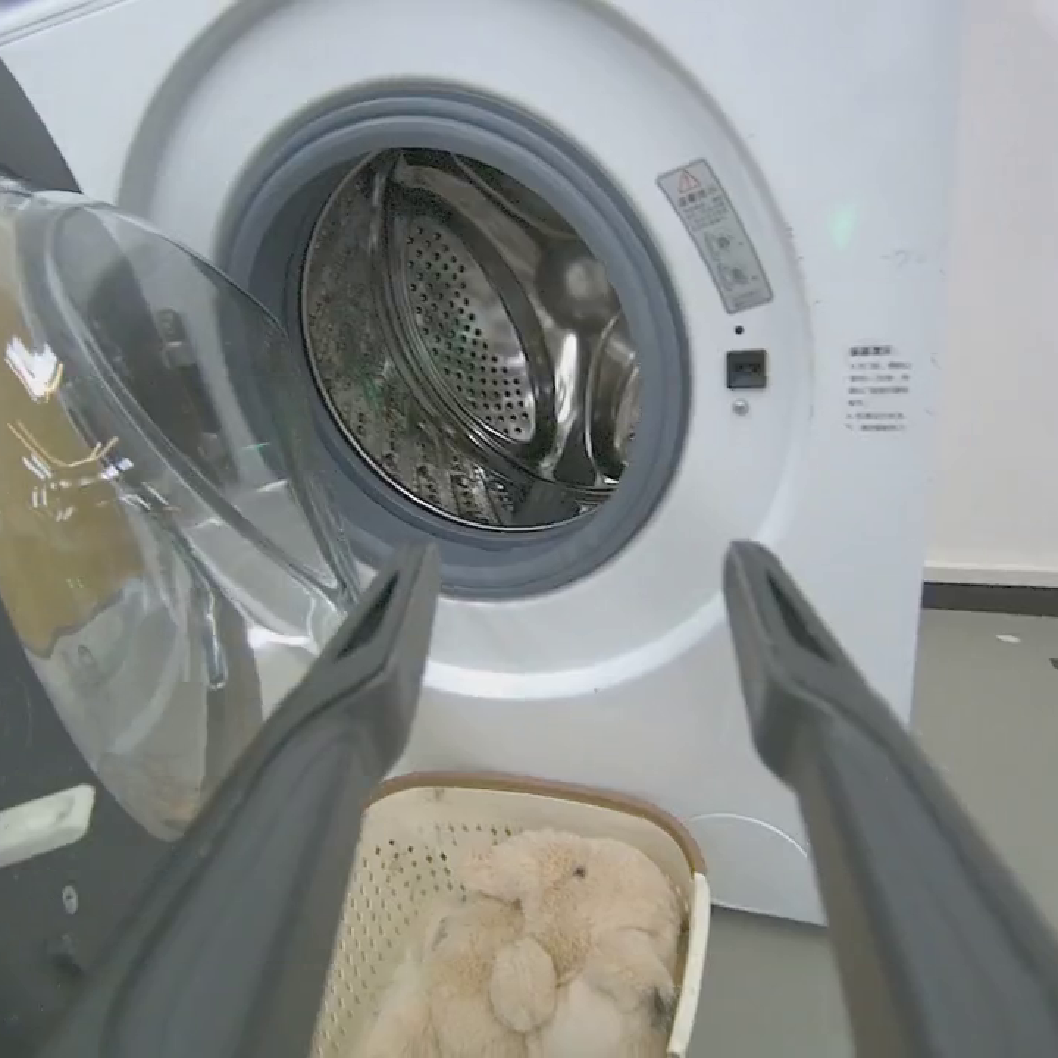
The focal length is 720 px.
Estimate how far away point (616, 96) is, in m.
0.37
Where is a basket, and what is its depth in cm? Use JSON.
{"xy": [437, 817], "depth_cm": 62.3}
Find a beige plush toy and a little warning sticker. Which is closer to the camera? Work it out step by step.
Beige plush toy: at (535, 979), depth ≈ 46.7 cm
Little warning sticker: at (692, 188), depth ≈ 37.6 cm
Depths: 37.6 < 46.7
Closer to the camera: little warning sticker
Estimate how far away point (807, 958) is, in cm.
58.7
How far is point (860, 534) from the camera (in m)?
0.41
